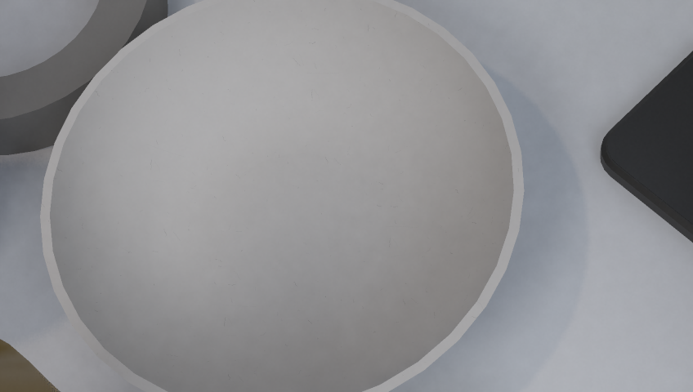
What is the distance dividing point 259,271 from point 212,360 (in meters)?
0.036

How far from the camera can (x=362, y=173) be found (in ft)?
1.435

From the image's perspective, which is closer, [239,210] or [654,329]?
[654,329]

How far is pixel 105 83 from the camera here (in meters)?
0.422

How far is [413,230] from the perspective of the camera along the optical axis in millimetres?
426

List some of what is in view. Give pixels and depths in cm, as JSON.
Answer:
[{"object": "bowl", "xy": [282, 198], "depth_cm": 43.7}]

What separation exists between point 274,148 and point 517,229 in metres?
0.100

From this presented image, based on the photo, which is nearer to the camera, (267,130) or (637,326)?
(637,326)

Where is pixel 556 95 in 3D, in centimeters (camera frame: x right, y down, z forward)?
(7.1, -3.4, 44.7)

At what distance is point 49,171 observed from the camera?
1.341ft

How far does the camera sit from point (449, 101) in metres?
0.423

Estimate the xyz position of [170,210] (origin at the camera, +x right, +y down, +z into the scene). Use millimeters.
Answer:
(-58, 5, 437)

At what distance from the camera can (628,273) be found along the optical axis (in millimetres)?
416

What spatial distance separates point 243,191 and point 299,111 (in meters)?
0.033

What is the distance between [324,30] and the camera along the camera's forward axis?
1.432ft

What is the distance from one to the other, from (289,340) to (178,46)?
10.3cm

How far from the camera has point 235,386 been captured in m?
0.395
